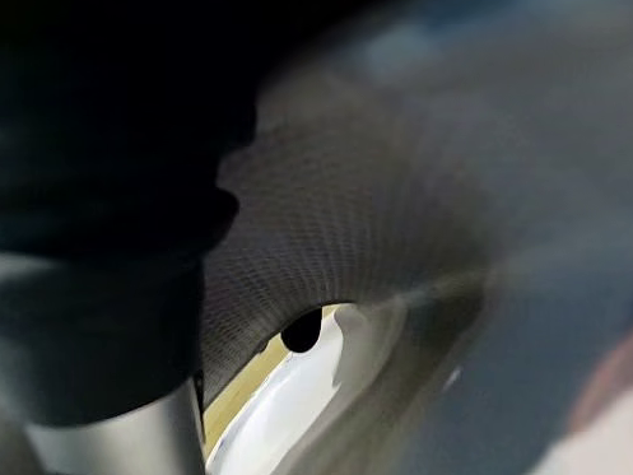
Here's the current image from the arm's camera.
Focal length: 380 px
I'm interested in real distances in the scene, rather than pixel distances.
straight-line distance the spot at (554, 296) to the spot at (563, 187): 1.1 inches.
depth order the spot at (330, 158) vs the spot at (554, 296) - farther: The spot at (554, 296).
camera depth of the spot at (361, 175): 3.2 inches.
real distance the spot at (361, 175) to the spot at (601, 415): 2.9 inches.
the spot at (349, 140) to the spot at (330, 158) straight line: 0.2 inches.
